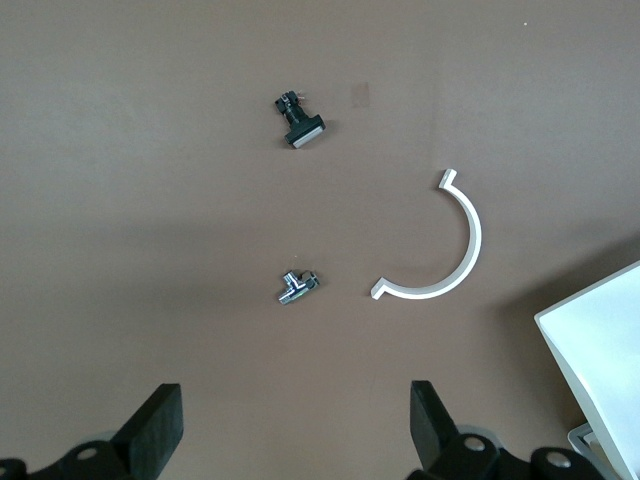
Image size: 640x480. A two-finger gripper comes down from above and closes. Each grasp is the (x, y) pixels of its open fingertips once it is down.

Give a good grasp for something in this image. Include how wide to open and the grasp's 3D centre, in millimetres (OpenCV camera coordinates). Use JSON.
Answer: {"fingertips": [[454, 259], [473, 271]], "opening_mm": 31, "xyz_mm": [189, 29, 519]}

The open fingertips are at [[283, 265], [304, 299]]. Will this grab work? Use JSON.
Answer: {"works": true}

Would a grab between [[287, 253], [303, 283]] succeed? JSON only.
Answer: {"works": false, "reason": "finger_hits_object"}

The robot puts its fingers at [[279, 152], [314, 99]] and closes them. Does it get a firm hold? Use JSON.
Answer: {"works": true}

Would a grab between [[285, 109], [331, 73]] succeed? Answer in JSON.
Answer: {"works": false, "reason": "finger_hits_object"}

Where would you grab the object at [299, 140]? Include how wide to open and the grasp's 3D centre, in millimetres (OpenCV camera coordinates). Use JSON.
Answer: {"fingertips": [[278, 142], [325, 108]], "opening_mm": 73, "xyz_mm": [-27, -150, 489]}

